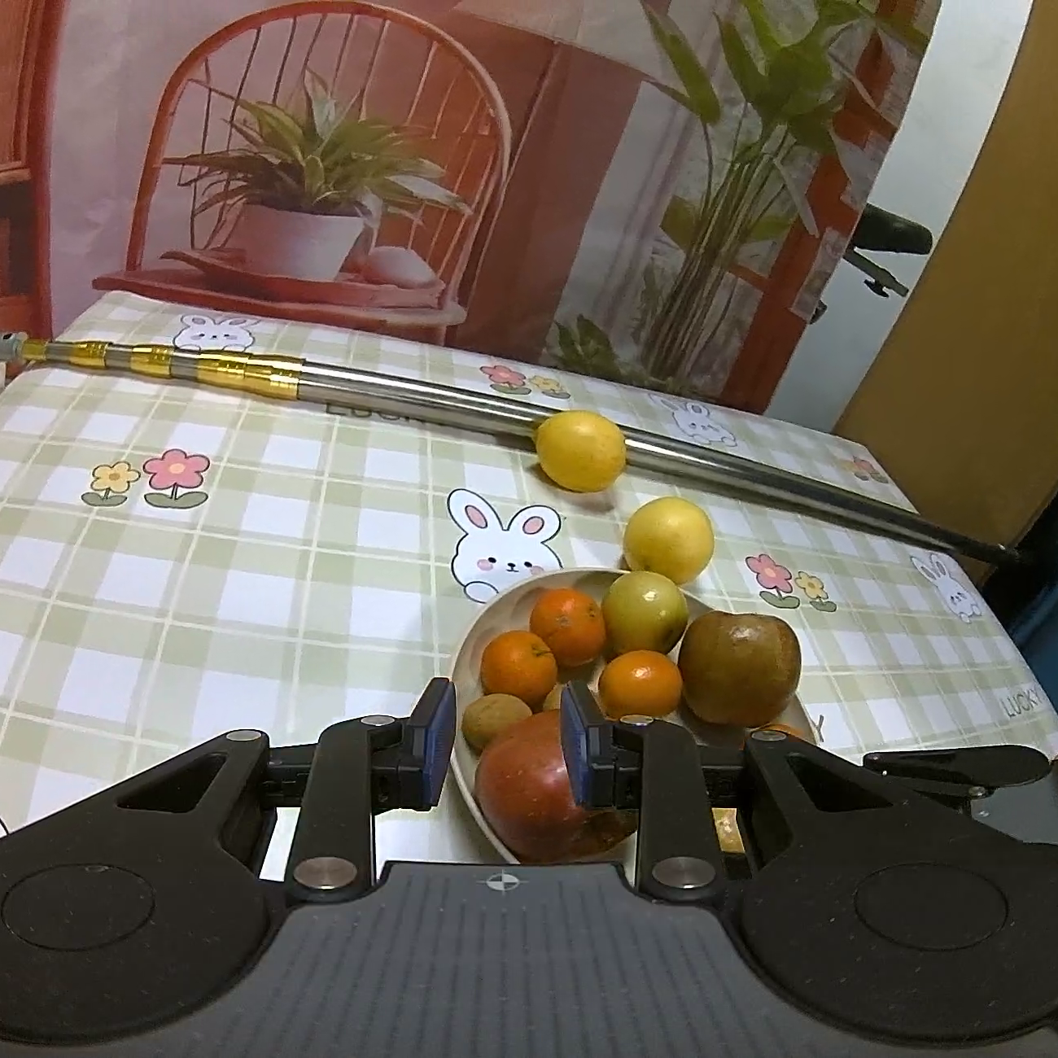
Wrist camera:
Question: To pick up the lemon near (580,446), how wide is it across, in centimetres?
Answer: Approximately 5.9 cm.

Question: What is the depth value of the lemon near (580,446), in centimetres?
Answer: Roughly 38.8 cm.

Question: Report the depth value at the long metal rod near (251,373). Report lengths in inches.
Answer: Roughly 15.1 in.

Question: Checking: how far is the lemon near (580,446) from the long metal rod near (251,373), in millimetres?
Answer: About 231 mm, straight-line.

